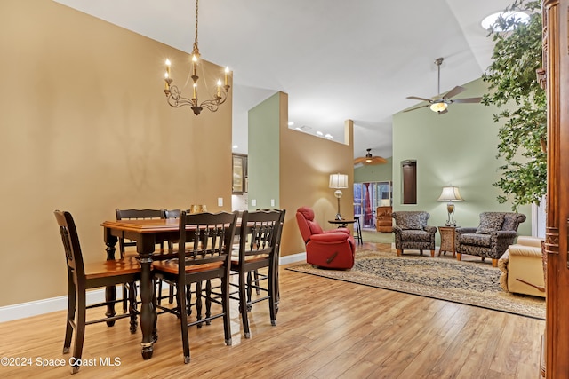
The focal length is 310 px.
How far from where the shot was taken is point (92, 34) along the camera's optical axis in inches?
133

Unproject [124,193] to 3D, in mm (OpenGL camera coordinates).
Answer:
(-1829, -51, -3592)

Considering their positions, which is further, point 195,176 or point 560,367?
point 195,176

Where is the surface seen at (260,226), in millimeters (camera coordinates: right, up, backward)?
(-202, -309, -2594)

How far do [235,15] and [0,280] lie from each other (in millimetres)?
3498

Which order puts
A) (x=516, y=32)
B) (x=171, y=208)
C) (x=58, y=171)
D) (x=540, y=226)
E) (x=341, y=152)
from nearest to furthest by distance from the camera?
(x=516, y=32) < (x=58, y=171) < (x=171, y=208) < (x=540, y=226) < (x=341, y=152)

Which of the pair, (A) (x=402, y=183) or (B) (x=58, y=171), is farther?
(A) (x=402, y=183)

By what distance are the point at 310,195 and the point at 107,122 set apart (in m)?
3.74

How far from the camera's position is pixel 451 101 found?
4.95 meters

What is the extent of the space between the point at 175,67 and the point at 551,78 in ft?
12.9

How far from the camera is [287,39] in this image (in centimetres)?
413

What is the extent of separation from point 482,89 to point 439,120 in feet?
3.20

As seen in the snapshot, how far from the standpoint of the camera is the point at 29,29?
301cm

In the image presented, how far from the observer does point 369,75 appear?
5438 mm

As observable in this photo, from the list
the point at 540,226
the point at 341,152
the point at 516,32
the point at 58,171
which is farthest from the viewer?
the point at 341,152

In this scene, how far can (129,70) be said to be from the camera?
366 centimetres

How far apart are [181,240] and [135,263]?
667 mm

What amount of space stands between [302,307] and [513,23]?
9.26 ft

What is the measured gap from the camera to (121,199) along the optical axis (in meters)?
3.56

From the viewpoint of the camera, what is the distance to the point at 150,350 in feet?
6.97

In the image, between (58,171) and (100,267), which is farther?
(58,171)

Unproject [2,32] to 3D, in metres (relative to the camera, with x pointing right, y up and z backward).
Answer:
(-2.58, 1.44, -2.87)

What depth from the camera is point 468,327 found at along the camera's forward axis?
267 cm
